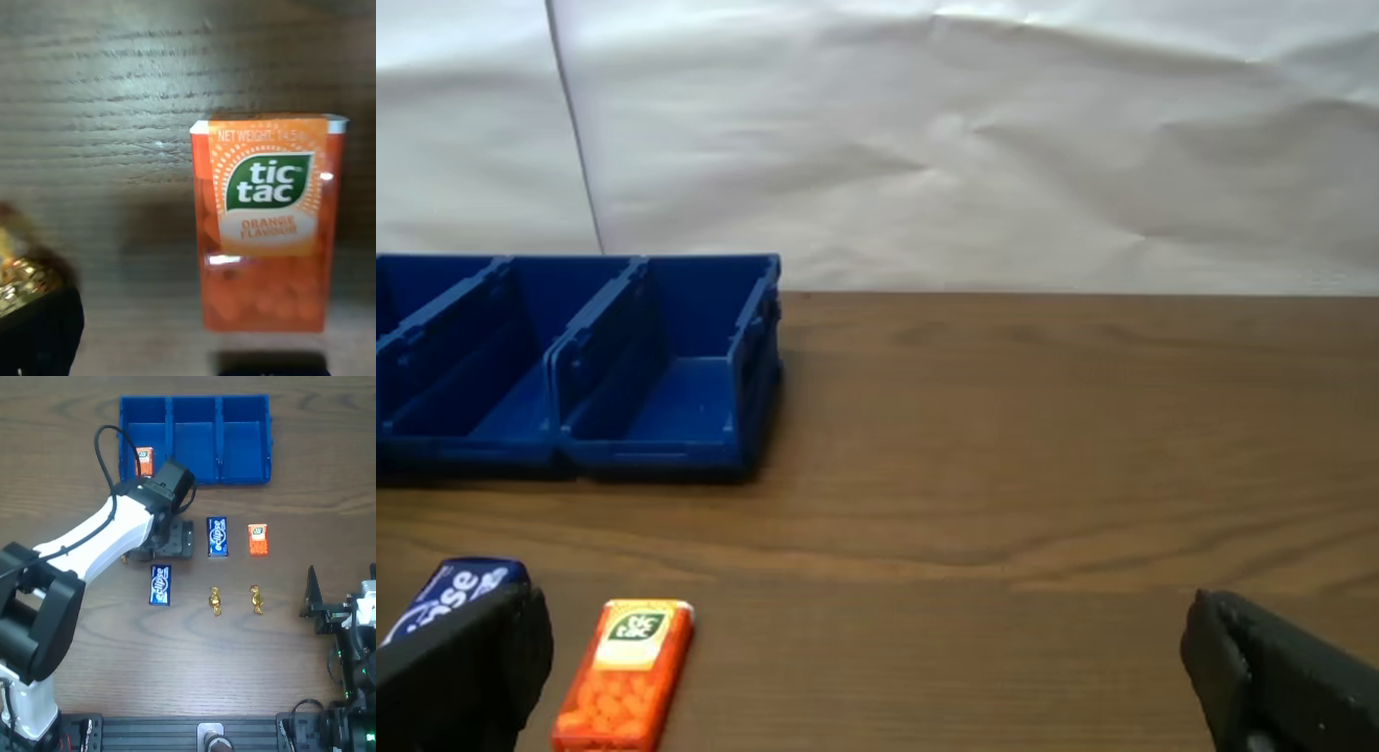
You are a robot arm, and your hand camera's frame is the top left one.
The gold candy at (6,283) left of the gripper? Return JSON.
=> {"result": true}
